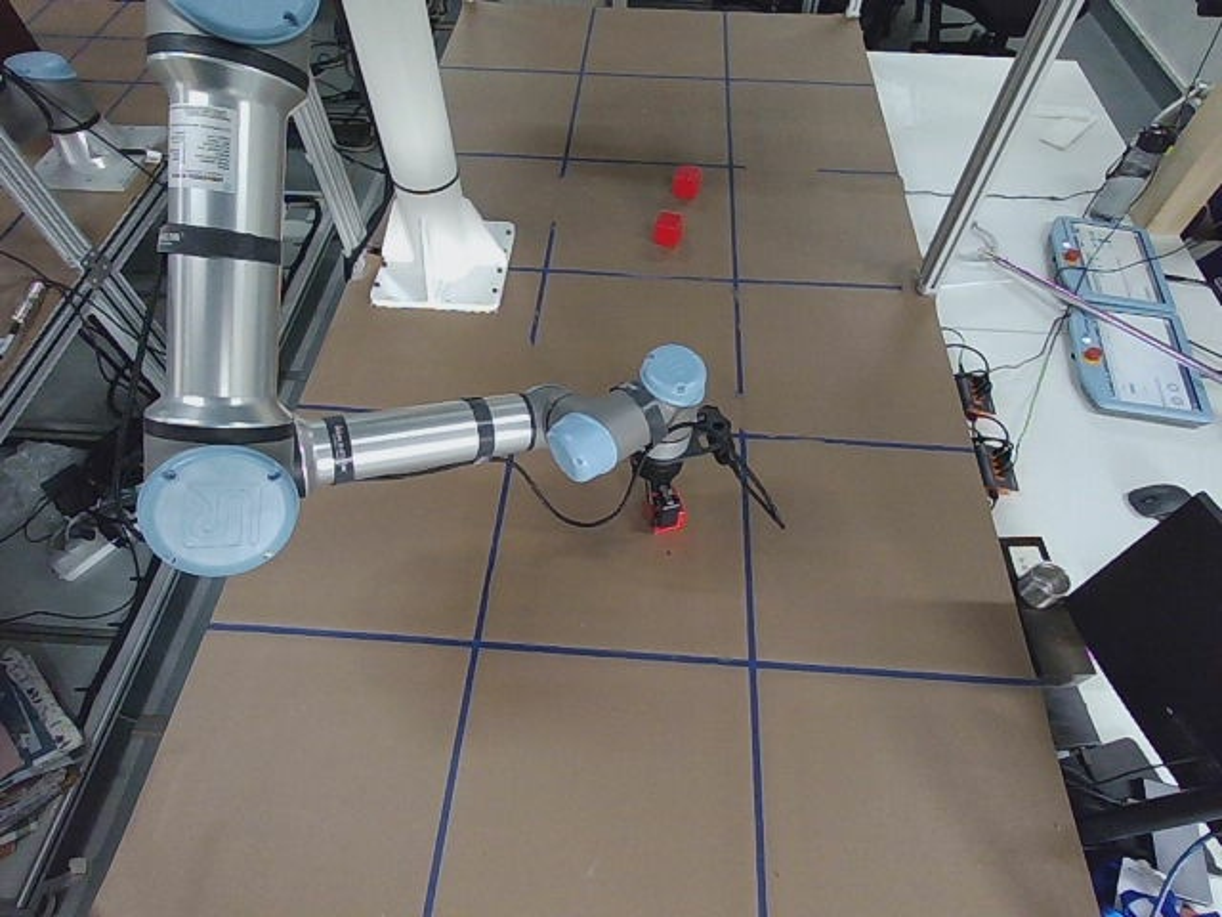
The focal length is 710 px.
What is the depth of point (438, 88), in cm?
115.4
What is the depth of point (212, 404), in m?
0.574
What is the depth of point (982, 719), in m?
0.962
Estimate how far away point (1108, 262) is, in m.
1.799
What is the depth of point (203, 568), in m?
0.581
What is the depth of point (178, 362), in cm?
57.5
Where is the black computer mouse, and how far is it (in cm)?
(1158, 501), 125.8 cm
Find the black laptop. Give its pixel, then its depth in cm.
(1152, 618), 85.7 cm
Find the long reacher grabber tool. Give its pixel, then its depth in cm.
(1032, 276), 161.7 cm
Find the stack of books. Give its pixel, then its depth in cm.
(52, 751), 154.4 cm
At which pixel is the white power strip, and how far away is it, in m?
(83, 547), 1.876 m
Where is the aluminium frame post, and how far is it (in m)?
(1047, 29), 1.020 m
